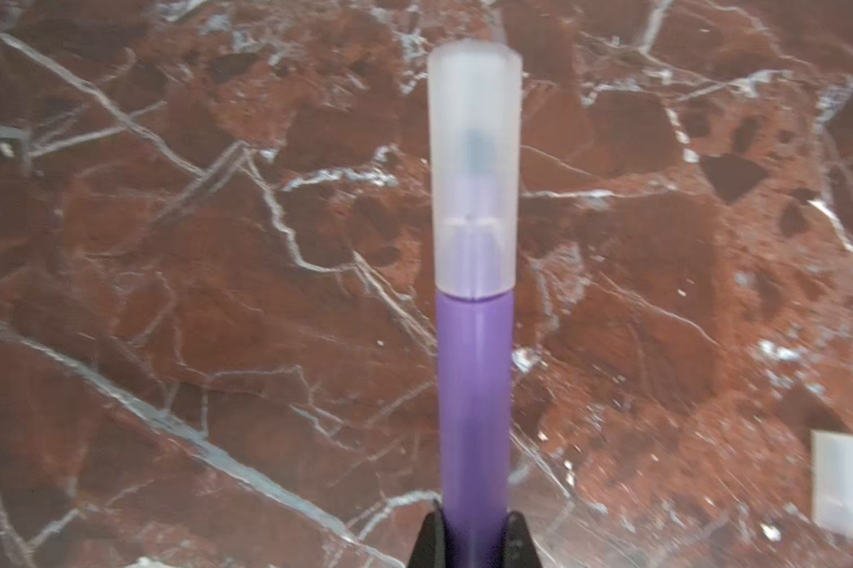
Find the depth of the translucent cap located at (473,70). A rough figure will do. Say it as you would aloud.
Answer:
Six centimetres.
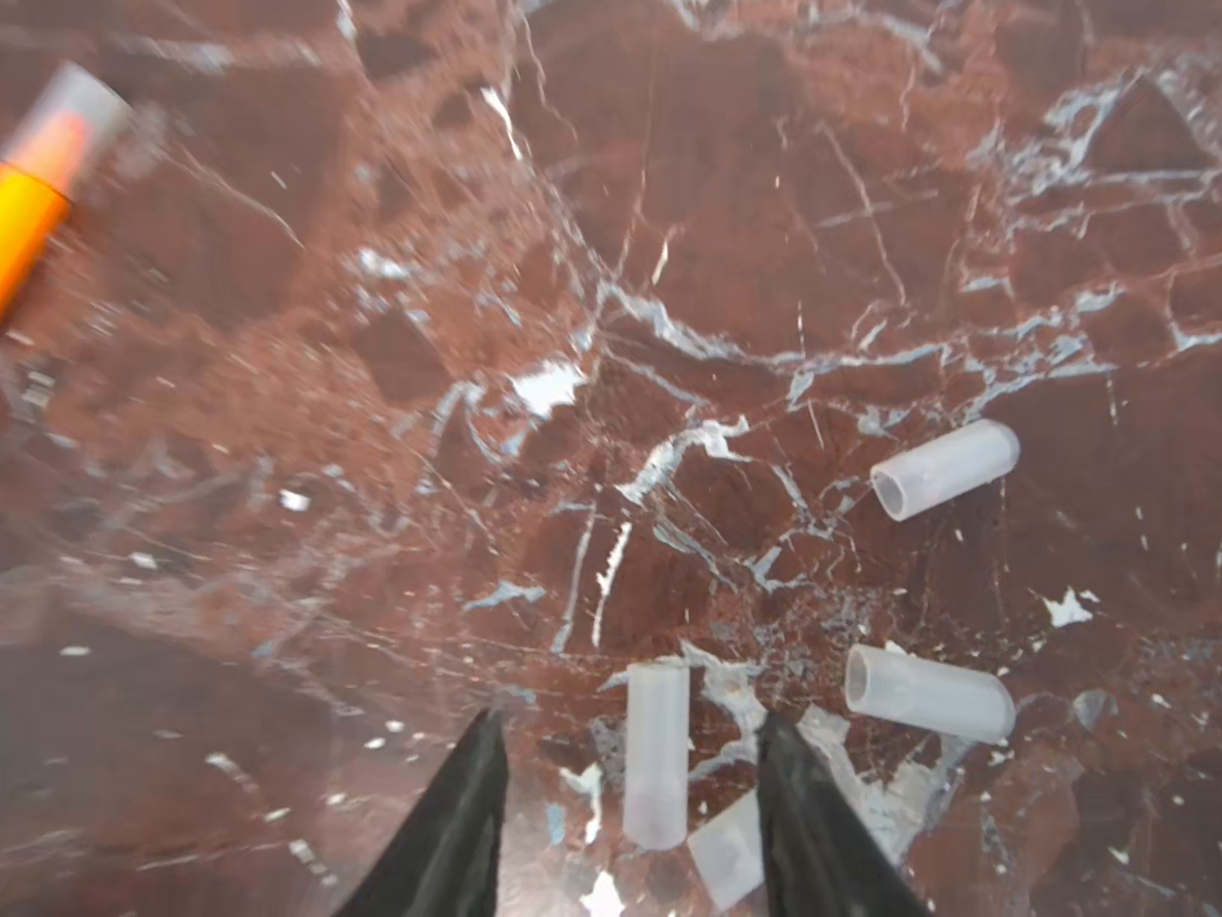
Find the depth of the translucent pen cap located at (75,118). A rough figure will do. Say it as you would aloud.
Answer:
Nineteen centimetres.
